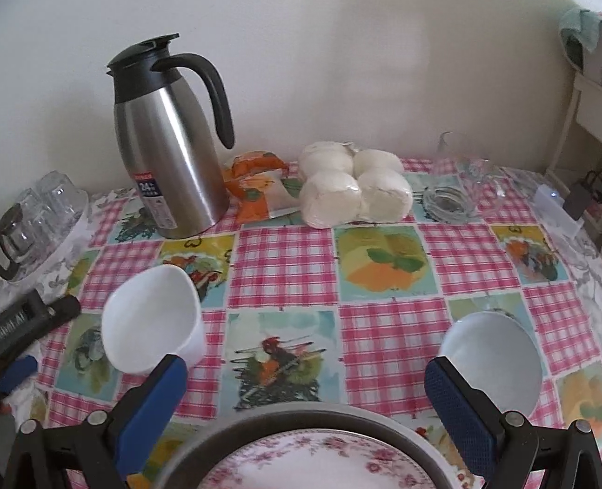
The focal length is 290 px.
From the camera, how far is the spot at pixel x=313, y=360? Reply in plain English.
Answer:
The spot at pixel x=313, y=360 is at a depth of 26.0 centimetres.
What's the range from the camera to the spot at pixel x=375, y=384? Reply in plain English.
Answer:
The camera sees the spot at pixel x=375, y=384 at a depth of 23.7 centimetres.
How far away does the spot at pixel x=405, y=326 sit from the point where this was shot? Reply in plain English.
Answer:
The range from the camera to the spot at pixel x=405, y=326 is 27.6 centimetres.
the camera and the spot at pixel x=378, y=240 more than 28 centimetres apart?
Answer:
yes
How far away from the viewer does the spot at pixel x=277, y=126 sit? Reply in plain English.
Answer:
The distance from the camera to the spot at pixel x=277, y=126 is 49.0 centimetres.
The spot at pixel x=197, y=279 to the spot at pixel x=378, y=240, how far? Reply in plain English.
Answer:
The straight-line distance between the spot at pixel x=197, y=279 and the spot at pixel x=378, y=240 is 23.4 centimetres.
